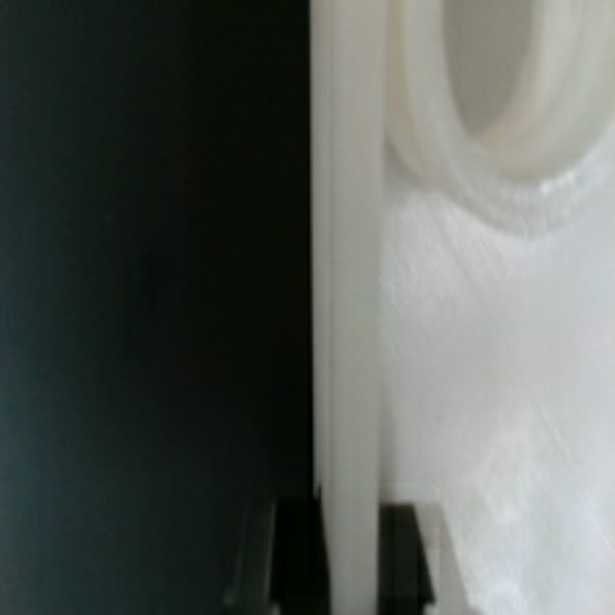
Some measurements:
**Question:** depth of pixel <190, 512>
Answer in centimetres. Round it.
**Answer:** Depth: 10cm.

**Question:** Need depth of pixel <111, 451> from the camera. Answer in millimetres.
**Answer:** 94mm.

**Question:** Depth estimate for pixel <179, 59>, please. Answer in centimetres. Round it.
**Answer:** Pixel <179, 59> sits about 8cm away.

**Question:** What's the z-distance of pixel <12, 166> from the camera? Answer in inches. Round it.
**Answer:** Approximately 3in.

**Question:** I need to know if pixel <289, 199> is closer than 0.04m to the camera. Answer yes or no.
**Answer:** no

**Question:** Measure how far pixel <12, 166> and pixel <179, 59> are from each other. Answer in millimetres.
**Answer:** That's roughly 34mm.

